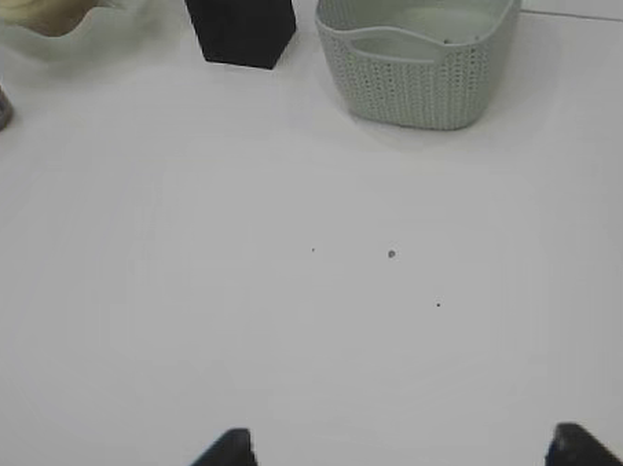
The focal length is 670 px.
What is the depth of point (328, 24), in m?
0.563
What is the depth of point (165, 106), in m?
0.622
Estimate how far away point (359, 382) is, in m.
0.440
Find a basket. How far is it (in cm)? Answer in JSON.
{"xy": [414, 62], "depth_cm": 51.4}
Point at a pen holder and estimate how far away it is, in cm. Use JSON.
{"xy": [245, 33], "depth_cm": 62.2}
